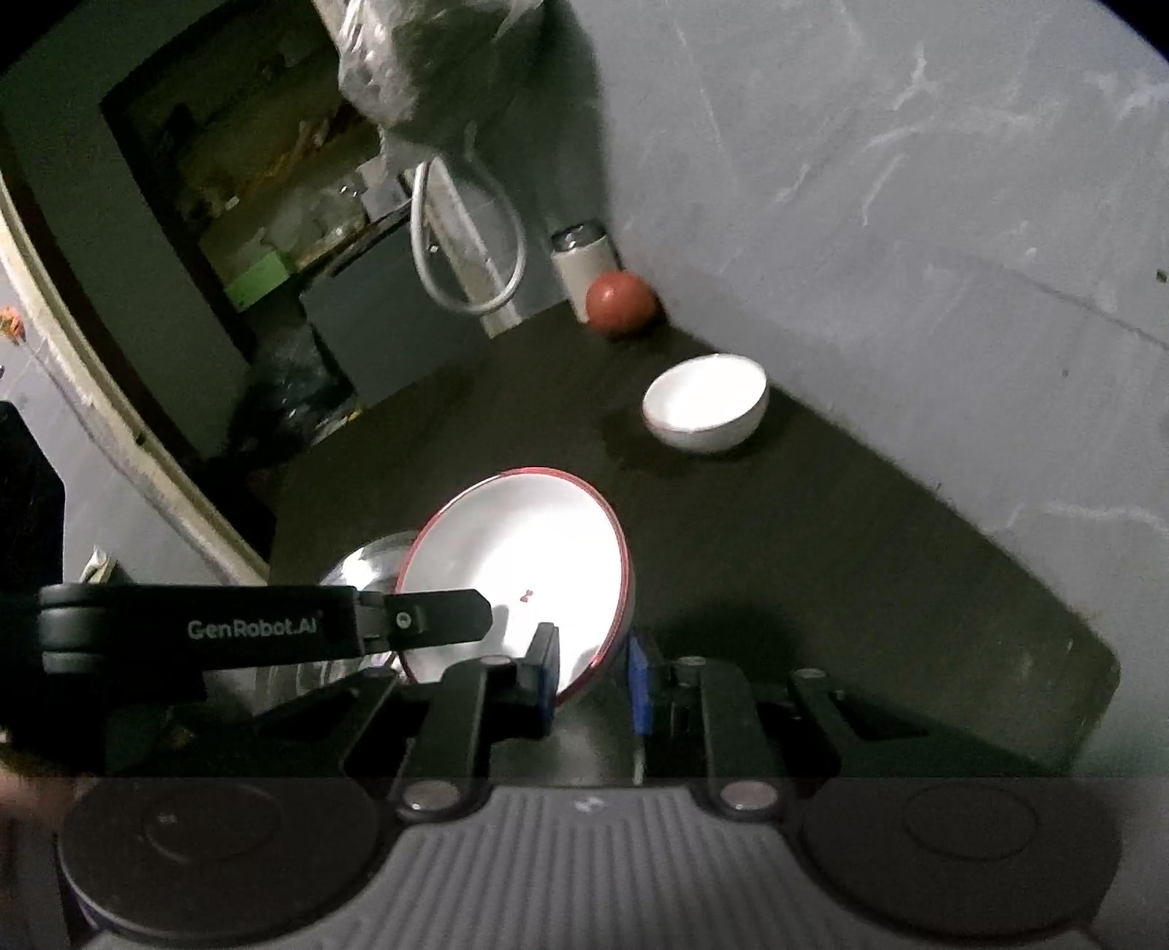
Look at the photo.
the white bowl @ 703,403 vs the white canister @ 582,248 closest:
the white bowl
the red round fruit @ 619,302 physical width:
7.0 cm
the red round fruit @ 619,302 depth estimate:
50.4 cm
